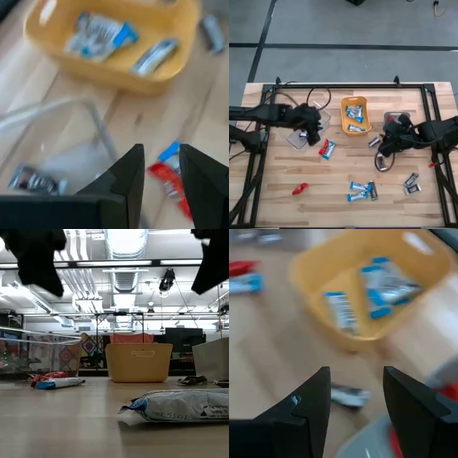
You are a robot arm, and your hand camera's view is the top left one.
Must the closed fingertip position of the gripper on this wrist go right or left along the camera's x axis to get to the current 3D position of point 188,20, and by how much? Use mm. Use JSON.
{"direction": "right", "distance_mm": 75}

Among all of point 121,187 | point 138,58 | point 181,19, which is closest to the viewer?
point 121,187

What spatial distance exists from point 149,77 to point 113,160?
4.80 inches

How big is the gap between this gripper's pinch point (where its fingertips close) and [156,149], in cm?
17.8

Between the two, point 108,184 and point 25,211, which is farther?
point 108,184

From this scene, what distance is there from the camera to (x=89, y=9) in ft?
1.150

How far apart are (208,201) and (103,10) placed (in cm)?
34.7

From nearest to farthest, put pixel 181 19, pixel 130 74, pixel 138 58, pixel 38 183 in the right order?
pixel 130 74 → pixel 38 183 → pixel 181 19 → pixel 138 58

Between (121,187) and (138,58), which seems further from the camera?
(138,58)

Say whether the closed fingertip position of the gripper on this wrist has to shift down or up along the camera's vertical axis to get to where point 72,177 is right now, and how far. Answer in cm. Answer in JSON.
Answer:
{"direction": "down", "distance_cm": 6.3}

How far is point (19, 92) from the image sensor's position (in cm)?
32.7

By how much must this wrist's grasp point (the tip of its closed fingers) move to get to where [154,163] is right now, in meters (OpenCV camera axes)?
(0.029, 0.046, 0.167)

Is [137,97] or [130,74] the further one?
[137,97]

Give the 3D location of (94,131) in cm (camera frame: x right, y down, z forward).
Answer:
(-2.7, 2.4, 29.6)

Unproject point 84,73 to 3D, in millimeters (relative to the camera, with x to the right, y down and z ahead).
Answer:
(-41, -58, 300)

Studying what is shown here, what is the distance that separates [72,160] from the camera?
0.285m

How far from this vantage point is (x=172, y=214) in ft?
0.822

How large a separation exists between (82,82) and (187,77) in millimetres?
163

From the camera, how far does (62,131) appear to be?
0.301 meters

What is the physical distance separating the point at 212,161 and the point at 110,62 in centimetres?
27.2

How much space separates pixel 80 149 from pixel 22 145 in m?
0.080

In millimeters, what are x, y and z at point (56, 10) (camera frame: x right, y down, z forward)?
(-82, -150, 311)

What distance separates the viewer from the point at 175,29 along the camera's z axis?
31.3 cm

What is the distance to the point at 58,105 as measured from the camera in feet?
1.031

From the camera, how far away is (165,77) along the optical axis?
228 mm

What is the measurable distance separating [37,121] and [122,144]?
12.6 centimetres

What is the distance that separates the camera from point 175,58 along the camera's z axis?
31.5cm
